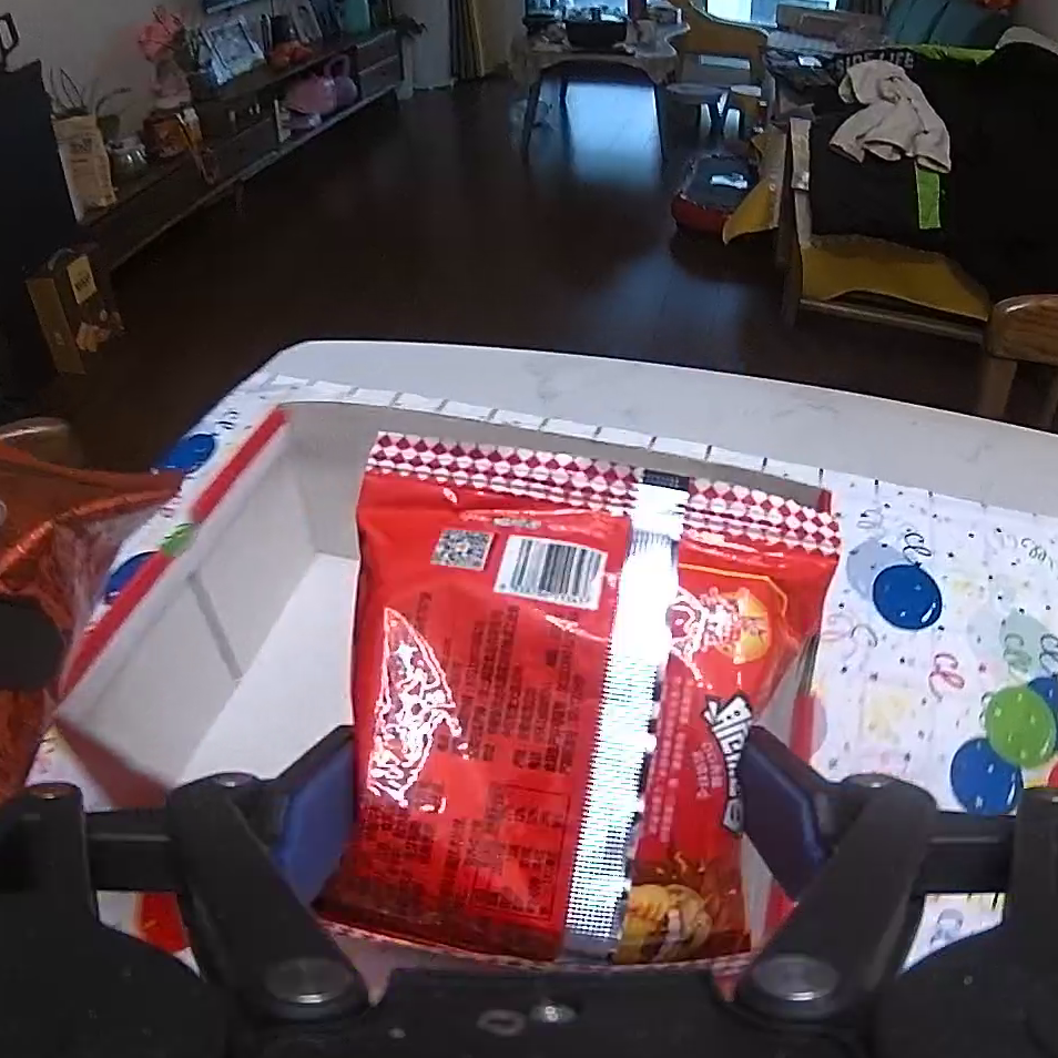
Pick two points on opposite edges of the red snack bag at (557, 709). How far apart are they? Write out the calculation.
Real size ≈ 6.7 cm
Endpoints: (353, 674), (741, 741)
Size in pixels = √((741 − 353)² + (741 − 674)²) = 394 px
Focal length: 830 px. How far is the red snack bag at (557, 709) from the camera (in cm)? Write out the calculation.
Distance from the camera = focal length × real size ÷ size in pixels = 830 × 6.7 ÷ 394 = 14.1 cm
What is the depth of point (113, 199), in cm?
218.5
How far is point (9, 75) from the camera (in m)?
1.593
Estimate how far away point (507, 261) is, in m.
2.441
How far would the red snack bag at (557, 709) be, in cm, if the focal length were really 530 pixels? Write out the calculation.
Distance from the camera = focal length × real size ÷ size in pixels = 530 × 6.7 ÷ 394 = 9.0 cm
